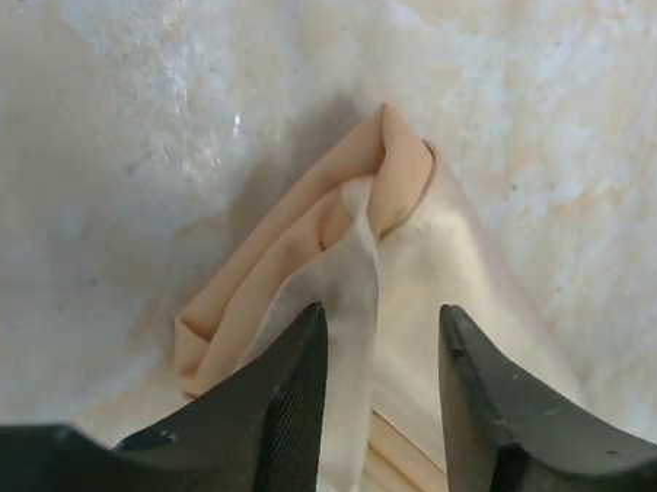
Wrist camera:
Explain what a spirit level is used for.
A spirit level is used to check whether a surface is perfectly horizontal or vertical.
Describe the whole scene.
A piece of tan or peach cloth lies folded and bunched up on a pale, mottled surface with brownish patches. Two dark gripper fingers reach in from the bottom of the view, over the cloth.
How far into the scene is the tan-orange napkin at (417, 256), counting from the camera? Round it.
approximately 0.17 meters
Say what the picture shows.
The picture shows a dark two-fingered gripper over a folded, light tan cloth on a pale, mottled surface.
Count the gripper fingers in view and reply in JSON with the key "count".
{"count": 2}
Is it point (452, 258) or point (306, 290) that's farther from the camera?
point (452, 258)
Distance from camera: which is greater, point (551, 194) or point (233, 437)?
point (551, 194)
